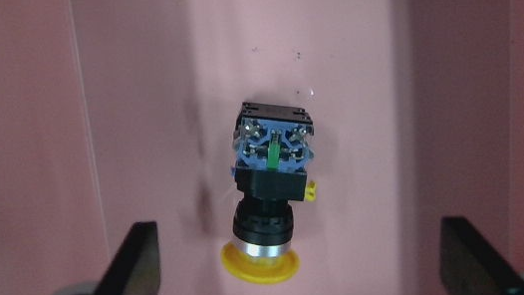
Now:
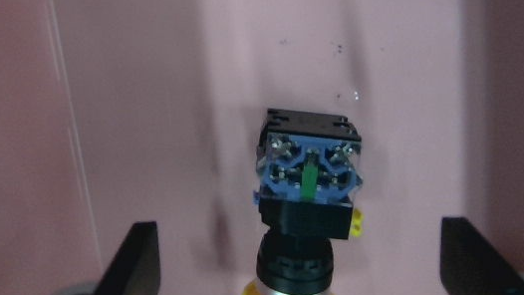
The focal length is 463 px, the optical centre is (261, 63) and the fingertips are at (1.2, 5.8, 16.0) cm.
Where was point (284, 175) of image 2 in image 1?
[254, 151]
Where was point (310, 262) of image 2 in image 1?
[274, 219]
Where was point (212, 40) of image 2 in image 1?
[199, 48]
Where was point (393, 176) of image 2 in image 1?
[341, 156]
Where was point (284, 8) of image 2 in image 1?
[255, 23]
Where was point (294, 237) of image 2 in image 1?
[262, 200]
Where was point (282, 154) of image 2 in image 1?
[252, 135]
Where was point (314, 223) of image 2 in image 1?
[277, 189]
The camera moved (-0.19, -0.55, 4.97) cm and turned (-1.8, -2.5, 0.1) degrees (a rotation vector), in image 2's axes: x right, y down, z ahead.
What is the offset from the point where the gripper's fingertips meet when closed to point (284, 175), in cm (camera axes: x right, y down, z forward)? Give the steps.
Same point in image 1: (254, 151)
Lens distortion: small
Corrected for the turn = (254, 151) rotated by (1.8, 2.5, -0.1) degrees = (274, 136)
Parallax in y = 136 - 175 = -39 px
Pixels from centre = 136 - 63 = 73 px
Depth = (focal length * move down - pixels from centre * move ahead) / parallax = (463 * (-0.55) - 73 * 4.97) / (-39) = (-254.65 - 362.81) / (-39) = -617.46 / (-39) = 15.8 cm
Right of the camera = (x - centre x) * depth / focal length = (284 - 261) * 15.8 / 463 = 0.8 cm
Down from the camera = (y - centre y) * depth / focal length = (175 - 63) * 15.8 / 463 = 3.8 cm
Offset = (right, down, depth) - fingertips = (0.8, 3.8, 15.8) - (1.2, 5.8, 16.0) = (-0.4, -2.0, -0.2) cm
Between the fingers? no
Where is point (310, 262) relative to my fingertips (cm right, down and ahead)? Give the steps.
Same point in image 1: (274, 219)
Lens distortion: small
Corrected for the turn = (274, 219) rotated by (1.8, 2.5, -0.1) degrees = (294, 203)
Parallax in y = 203 - 262 = -59 px
Pixels from centre = 203 - 63 = 140 px
Depth = (focal length * move down - pixels from centre * move ahead) / parallax = (463 * (-0.55) - 140 * 4.97) / (-59) = (-254.65 - 695.8) / (-59) = -950.45 / (-59) = 16.1 cm
Right of the camera = (x - centre x) * depth / focal length = (310 - 261) * 16.1 / 463 = 1.7 cm
Down from the camera = (y - centre y) * depth / focal length = (262 - 63) * 16.1 / 463 = 6.9 cm
Offset = (right, down, depth) - fingertips = (1.7, 6.9, 16.1) - (1.2, 5.8, 16.0) = (0.5, 1.1, 0.1) cm
Between the fingers? maybe
